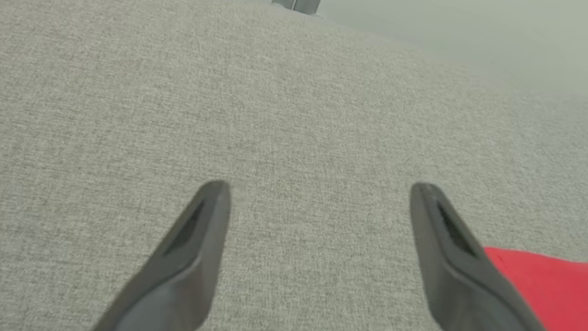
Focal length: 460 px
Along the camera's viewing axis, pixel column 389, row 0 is 71.4 centimetres out.
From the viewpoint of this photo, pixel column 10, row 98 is 21.7 centimetres away.
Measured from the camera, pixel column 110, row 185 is 19.8 centimetres away.
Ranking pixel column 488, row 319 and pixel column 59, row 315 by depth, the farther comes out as pixel column 59, row 315.
